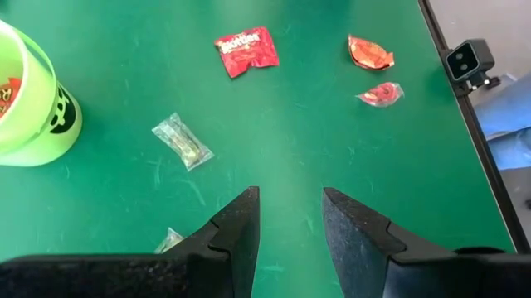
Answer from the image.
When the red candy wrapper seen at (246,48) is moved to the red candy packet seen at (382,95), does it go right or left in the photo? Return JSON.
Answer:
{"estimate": "right"}
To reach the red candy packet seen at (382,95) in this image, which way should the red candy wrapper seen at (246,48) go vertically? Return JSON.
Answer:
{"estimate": "down"}
